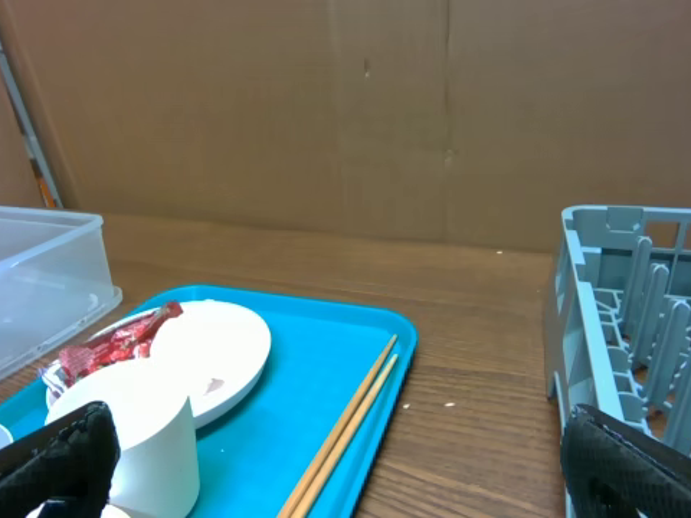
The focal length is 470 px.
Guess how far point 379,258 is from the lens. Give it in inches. Roughly 24.3 in.
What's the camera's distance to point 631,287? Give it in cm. About 41.3 cm.
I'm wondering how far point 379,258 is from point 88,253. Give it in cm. Best guess: 34.4 cm.
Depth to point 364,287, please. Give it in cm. It's about 54.5 cm away.
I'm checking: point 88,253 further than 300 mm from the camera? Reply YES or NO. YES.
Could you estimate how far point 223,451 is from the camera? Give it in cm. About 33.2 cm.
